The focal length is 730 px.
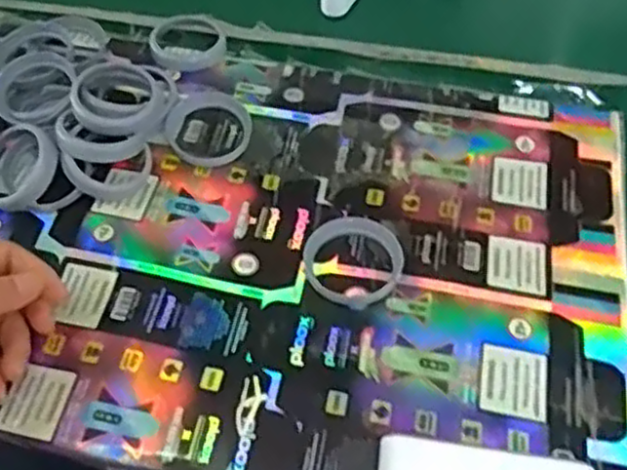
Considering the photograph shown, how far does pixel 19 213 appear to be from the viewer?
1.547 feet

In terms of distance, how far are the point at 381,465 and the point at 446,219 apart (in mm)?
171

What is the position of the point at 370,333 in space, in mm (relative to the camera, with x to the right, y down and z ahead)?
(32, 57, 431)

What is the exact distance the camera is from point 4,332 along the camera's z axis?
0.399m

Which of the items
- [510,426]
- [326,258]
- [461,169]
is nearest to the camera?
[510,426]

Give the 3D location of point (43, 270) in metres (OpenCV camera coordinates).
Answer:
(-0.157, 0.021, 0.415)

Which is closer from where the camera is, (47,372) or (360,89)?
(47,372)

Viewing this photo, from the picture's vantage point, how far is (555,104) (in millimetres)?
538

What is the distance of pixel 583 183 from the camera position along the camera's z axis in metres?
0.502

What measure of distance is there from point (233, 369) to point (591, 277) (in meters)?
0.225

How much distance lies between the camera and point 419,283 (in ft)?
1.467

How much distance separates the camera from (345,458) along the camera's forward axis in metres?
0.388

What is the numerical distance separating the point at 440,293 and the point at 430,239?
0.041 metres

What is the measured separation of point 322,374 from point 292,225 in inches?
4.17

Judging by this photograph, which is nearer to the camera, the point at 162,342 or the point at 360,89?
the point at 162,342

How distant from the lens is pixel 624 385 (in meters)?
0.418

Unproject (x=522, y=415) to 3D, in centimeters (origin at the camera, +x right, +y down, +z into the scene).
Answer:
(11.1, 9.7, 40.7)

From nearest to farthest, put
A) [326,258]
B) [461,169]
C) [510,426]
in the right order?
[510,426] → [326,258] → [461,169]

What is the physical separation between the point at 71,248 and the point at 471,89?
30.6 cm

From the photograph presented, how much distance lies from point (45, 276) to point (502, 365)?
0.265 meters

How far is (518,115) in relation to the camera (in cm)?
53.2

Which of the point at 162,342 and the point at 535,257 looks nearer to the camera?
the point at 162,342

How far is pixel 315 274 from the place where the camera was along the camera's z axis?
454 millimetres
